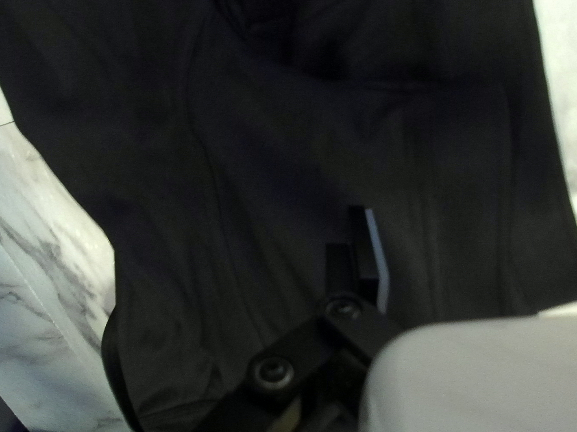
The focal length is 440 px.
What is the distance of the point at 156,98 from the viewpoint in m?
0.218

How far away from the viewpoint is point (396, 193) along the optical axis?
19.8 cm

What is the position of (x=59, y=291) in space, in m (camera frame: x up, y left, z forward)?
(-0.058, 0.173, 0.340)

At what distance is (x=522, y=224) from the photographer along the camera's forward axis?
7.35 inches

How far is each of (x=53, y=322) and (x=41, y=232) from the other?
0.309 feet

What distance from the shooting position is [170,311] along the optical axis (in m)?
0.269

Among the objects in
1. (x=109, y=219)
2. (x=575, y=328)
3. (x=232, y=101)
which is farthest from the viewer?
(x=109, y=219)

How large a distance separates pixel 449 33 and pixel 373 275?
0.357ft

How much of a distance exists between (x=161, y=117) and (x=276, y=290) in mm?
106

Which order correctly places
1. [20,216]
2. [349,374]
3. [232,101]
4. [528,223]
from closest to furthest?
[349,374] < [528,223] < [232,101] < [20,216]

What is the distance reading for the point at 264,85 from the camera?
198 mm

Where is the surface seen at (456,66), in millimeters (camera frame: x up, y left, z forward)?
(58, -65, 169)

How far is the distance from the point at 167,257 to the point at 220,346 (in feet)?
0.206

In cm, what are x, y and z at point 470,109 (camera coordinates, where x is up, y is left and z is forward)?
(4.3, -7.3, 17.4)

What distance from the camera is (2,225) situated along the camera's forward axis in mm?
323

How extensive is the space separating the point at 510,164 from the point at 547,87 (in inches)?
1.27

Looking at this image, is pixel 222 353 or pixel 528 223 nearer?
pixel 528 223

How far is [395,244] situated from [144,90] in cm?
14.2

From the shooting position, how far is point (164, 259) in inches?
10.05

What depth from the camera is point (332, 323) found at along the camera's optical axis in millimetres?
96

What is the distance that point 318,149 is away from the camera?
0.200 metres

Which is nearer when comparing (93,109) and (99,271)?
(93,109)
